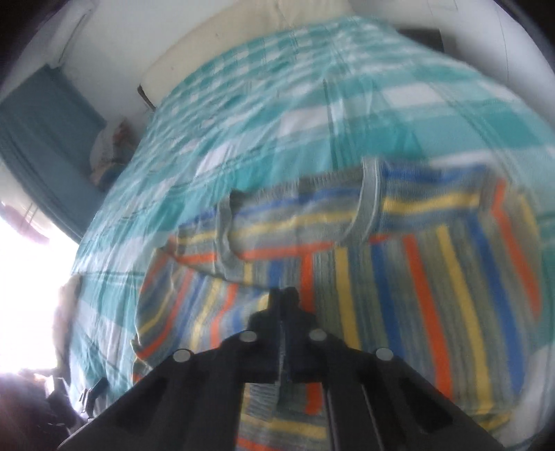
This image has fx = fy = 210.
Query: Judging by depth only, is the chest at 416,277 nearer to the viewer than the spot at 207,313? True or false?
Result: True
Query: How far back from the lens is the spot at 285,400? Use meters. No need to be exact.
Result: 0.11 m
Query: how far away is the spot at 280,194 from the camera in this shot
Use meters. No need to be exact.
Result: 0.20 m
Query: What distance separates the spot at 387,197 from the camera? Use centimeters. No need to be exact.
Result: 14 cm
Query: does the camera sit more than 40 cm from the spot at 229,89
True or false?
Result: True
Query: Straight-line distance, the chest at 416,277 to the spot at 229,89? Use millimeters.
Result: 1000 mm
